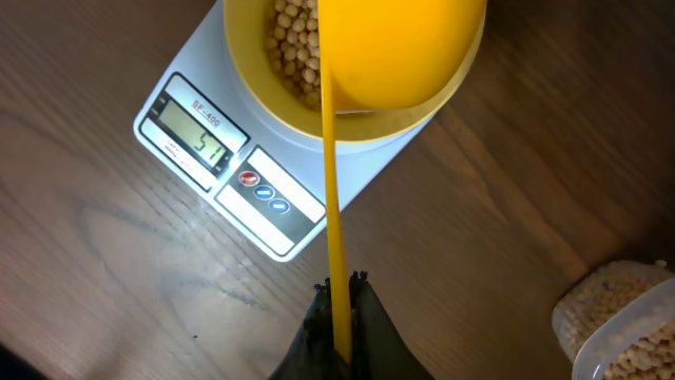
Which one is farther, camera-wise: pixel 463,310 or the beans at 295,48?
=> Pixel 463,310 is further.
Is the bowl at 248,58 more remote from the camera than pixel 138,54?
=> No.
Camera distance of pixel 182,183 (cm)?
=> Depth: 26.6 cm.
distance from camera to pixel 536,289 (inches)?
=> 10.3 in or so.
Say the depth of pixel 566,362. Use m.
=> Roughly 0.273 m from the viewpoint.
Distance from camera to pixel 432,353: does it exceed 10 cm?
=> Yes.
